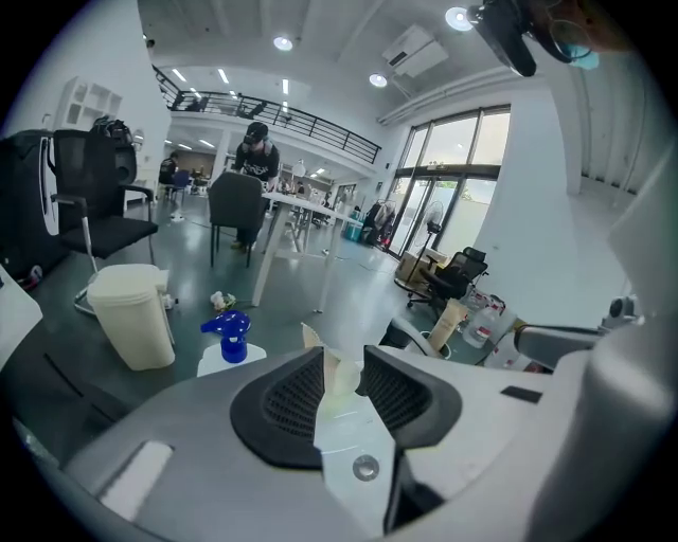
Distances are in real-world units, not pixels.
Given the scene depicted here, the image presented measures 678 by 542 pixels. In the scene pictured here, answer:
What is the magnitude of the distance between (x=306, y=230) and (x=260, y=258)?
639mm

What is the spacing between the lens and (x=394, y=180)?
461.4 centimetres

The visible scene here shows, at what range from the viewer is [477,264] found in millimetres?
1704

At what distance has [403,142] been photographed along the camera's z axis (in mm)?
4158

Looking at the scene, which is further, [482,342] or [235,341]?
[482,342]

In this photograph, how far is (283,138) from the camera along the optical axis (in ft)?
12.95

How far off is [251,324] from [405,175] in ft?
16.93

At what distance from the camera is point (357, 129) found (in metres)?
4.55

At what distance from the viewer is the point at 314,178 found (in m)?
7.04

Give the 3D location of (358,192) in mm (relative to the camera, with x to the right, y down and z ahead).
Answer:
(714, -3019, 5907)

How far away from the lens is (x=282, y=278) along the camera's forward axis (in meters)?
1.46

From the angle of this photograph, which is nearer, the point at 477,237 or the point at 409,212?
the point at 477,237

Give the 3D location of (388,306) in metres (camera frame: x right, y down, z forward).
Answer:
(0.517, 0.408, 1.665)

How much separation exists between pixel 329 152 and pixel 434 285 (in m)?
5.13

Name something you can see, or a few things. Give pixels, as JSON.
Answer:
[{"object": "cup", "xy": [336, 391]}]

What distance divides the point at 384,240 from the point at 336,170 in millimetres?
3834

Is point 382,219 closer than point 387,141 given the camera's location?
Yes

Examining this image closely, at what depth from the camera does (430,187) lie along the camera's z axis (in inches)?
131.95
